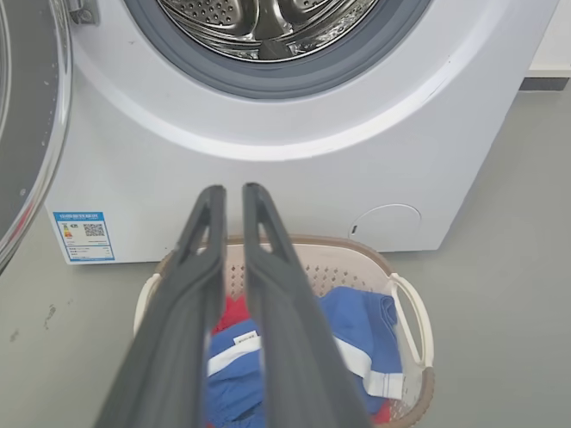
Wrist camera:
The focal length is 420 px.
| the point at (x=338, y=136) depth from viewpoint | 544 mm |
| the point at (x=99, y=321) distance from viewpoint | 609 mm |
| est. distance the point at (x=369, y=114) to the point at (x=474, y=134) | 146 mm |
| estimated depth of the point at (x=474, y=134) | 559 mm |
